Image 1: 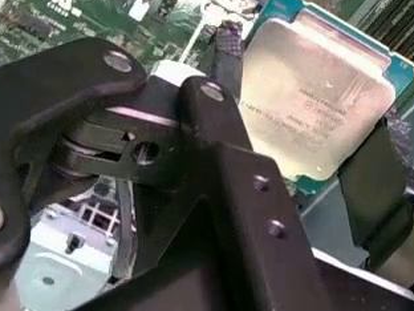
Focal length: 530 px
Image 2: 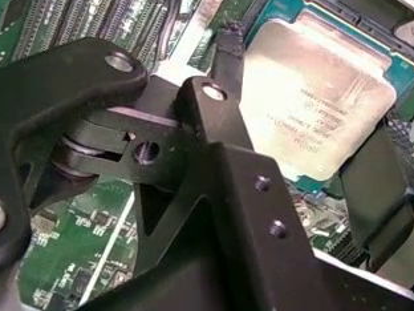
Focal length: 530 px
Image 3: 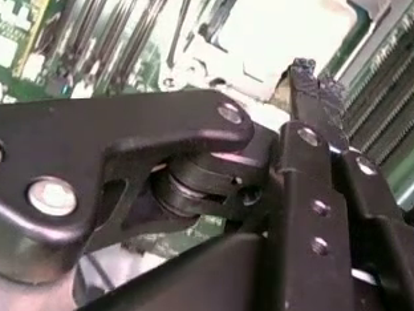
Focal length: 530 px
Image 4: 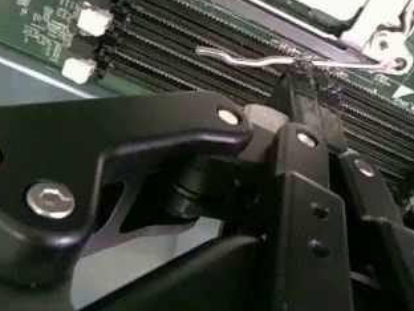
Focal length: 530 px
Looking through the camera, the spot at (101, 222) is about 95 millimeters away.
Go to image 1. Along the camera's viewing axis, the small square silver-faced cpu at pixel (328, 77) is 137 millimeters out.
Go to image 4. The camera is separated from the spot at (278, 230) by 84 millimeters.
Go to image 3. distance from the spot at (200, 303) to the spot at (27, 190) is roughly 27 millimeters
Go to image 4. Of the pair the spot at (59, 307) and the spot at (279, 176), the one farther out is the spot at (279, 176).
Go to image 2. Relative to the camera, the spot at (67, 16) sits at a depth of 144 millimeters.
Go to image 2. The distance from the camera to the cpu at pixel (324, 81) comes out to 138 millimeters.
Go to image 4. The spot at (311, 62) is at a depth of 195 millimeters.
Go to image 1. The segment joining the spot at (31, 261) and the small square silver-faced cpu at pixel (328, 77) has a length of 195 millimeters.
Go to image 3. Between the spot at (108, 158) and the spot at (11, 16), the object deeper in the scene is the spot at (11, 16).
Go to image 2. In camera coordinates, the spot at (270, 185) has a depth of 84 millimeters.
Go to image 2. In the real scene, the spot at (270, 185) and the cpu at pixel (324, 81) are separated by 63 millimeters, point to point.
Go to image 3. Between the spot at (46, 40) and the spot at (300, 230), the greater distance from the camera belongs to the spot at (46, 40).
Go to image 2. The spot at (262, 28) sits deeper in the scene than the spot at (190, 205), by 42 millimeters.
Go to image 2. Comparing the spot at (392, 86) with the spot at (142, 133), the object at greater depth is the spot at (392, 86).
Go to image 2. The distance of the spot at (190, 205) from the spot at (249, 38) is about 63 millimeters.
